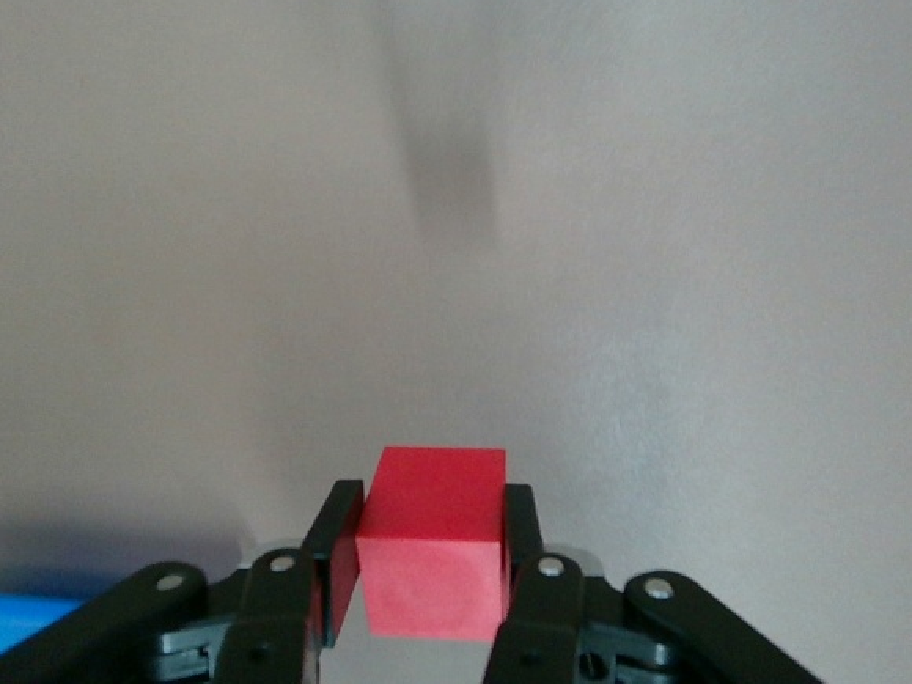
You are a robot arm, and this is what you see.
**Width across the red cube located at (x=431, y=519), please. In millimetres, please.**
That'd be about 32 mm.

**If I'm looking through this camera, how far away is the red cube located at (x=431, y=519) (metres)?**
0.14 m or so.

